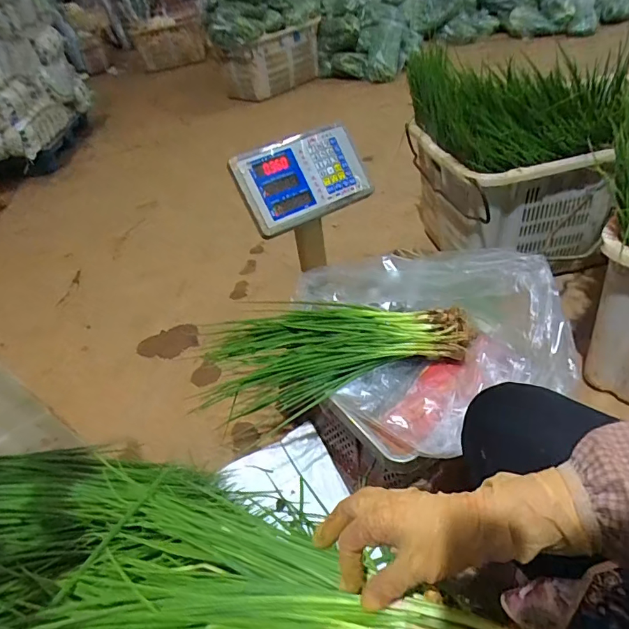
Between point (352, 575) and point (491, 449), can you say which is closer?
point (352, 575)

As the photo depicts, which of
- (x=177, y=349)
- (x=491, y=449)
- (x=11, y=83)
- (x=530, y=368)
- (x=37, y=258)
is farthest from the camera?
(x=11, y=83)

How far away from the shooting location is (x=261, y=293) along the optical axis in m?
1.426

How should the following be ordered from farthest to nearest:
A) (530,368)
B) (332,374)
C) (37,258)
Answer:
(37,258), (332,374), (530,368)

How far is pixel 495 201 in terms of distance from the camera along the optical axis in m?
1.027

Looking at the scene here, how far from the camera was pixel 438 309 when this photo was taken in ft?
2.523

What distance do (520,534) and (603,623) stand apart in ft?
0.536

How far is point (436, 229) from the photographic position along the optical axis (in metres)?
1.289

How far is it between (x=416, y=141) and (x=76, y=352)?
1130 mm

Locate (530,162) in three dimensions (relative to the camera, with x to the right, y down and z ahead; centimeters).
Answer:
(48.3, -33.9, 101.2)

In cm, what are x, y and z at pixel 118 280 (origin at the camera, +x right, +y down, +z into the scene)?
(-67.4, -11.8, 155.9)

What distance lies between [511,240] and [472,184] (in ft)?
0.651

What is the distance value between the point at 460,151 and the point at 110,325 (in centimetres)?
107.9

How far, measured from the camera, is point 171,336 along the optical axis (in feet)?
4.241

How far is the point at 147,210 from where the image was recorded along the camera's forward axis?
205.3 centimetres

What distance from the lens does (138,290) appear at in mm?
1524

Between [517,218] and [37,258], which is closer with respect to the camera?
[517,218]

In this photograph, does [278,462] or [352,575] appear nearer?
[352,575]

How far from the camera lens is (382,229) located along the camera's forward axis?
1.500 m

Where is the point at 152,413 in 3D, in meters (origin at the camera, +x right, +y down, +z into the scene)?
(-0.392, 0.241, 1.097)

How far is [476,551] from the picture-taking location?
0.318 metres

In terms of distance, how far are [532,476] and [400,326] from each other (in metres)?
0.438

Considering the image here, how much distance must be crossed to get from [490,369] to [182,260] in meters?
1.314
